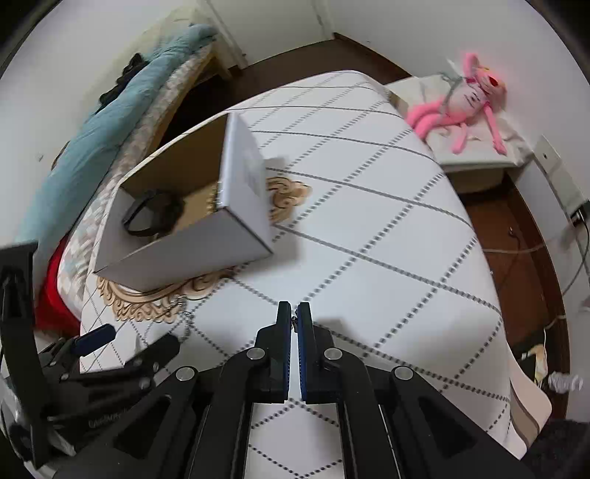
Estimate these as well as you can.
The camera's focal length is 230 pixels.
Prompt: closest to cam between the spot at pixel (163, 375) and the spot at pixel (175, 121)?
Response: spot at pixel (163, 375)

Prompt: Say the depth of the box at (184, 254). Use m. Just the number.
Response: 0.158

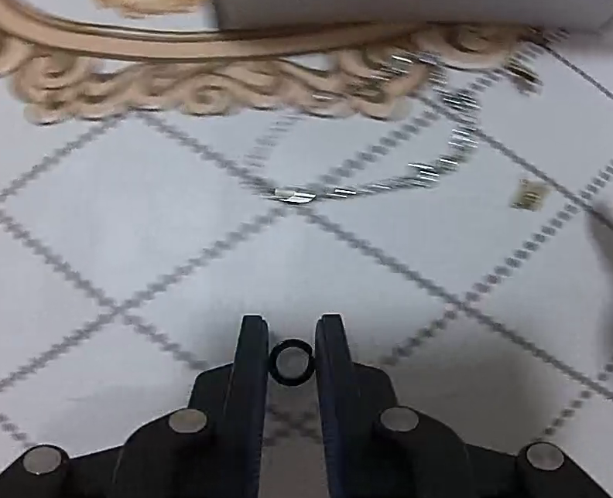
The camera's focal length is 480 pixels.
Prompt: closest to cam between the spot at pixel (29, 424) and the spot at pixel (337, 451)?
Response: spot at pixel (337, 451)

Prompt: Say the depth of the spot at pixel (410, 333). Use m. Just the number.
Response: 0.142

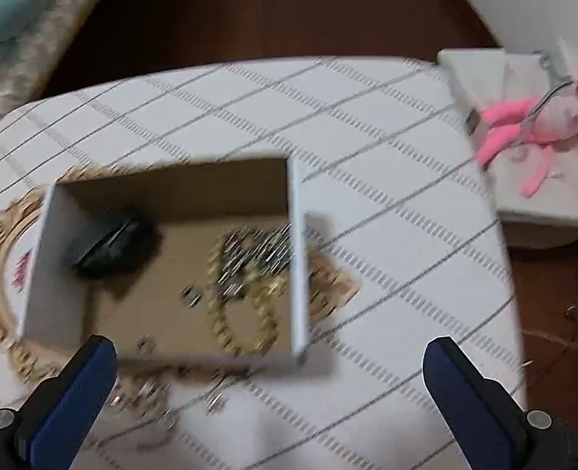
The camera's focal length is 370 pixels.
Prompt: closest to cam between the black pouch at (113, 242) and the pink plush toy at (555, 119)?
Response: black pouch

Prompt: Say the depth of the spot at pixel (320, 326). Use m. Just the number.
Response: 0.247

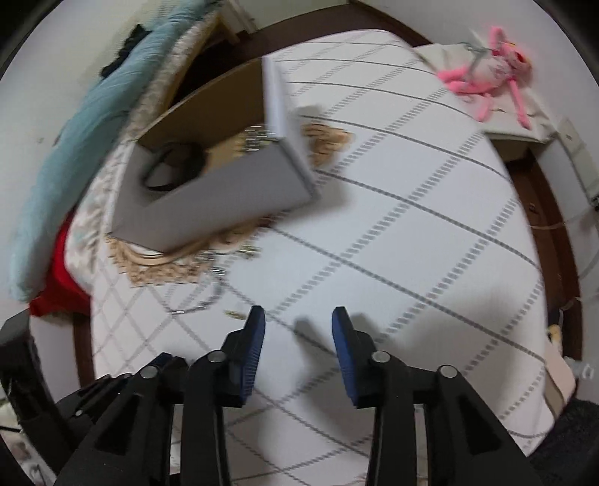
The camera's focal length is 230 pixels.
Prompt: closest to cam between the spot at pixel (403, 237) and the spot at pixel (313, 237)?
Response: spot at pixel (403, 237)

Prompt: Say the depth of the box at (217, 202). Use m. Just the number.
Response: 0.148

